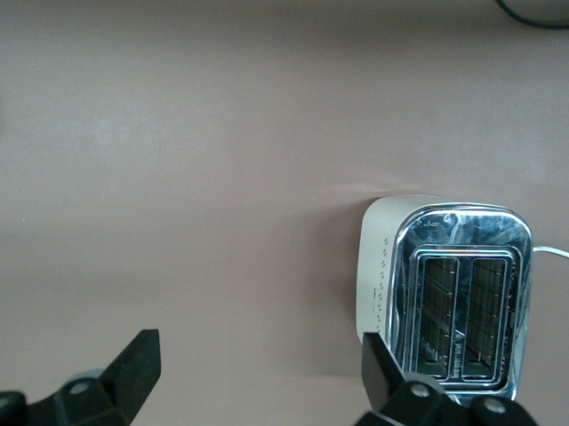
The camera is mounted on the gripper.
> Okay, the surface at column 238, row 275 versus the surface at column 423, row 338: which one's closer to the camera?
the surface at column 423, row 338
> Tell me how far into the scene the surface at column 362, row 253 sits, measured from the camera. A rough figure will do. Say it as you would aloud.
fifty centimetres
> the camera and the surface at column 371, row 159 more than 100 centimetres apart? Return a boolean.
false
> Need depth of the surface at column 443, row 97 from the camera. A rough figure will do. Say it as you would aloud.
fifty-two centimetres
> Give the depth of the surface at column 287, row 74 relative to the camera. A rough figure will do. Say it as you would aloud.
fifty-one centimetres
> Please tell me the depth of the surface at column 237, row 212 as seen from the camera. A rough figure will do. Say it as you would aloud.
fifty-three centimetres
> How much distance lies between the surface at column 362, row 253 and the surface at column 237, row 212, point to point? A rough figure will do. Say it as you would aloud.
twenty centimetres
